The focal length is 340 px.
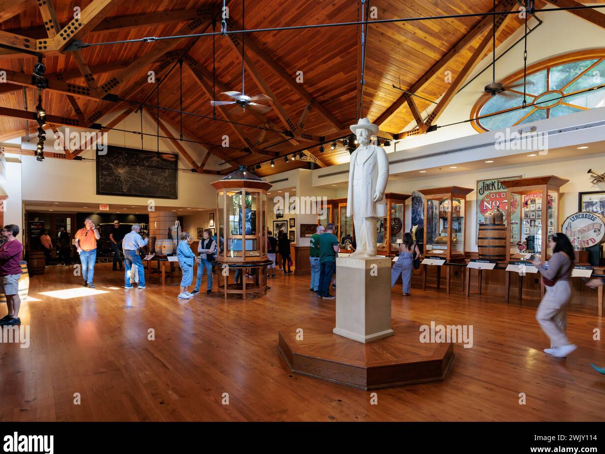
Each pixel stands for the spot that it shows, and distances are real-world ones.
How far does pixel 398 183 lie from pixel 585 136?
4815 millimetres

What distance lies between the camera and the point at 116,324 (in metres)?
5.34

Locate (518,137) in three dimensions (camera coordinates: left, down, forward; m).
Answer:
(-4.35, -1.80, 6.97)

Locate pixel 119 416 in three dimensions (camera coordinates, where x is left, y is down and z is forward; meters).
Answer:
(1.43, 1.48, 2.66)

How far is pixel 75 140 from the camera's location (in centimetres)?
1251

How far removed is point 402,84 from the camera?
9196 mm

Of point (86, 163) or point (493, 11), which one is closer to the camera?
point (493, 11)

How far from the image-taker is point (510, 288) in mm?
7879

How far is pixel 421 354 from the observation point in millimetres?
3425

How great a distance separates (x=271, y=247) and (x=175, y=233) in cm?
368

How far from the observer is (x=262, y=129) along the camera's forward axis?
37.8 ft

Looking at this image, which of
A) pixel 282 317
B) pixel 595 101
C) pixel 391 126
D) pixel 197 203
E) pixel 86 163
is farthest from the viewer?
pixel 197 203

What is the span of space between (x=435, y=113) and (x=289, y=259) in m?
6.14

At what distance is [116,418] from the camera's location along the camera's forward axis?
8.61 feet

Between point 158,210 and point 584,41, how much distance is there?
15.0 m

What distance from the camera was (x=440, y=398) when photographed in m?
2.97

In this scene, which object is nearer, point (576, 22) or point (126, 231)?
point (576, 22)

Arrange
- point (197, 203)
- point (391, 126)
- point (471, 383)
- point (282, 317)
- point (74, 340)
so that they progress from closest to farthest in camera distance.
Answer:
1. point (471, 383)
2. point (74, 340)
3. point (282, 317)
4. point (391, 126)
5. point (197, 203)

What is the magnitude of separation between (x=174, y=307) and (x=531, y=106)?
8880mm

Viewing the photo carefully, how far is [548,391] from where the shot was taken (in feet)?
10.1

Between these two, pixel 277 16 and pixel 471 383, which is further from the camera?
pixel 277 16

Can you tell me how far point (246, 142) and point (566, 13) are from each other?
31.4ft
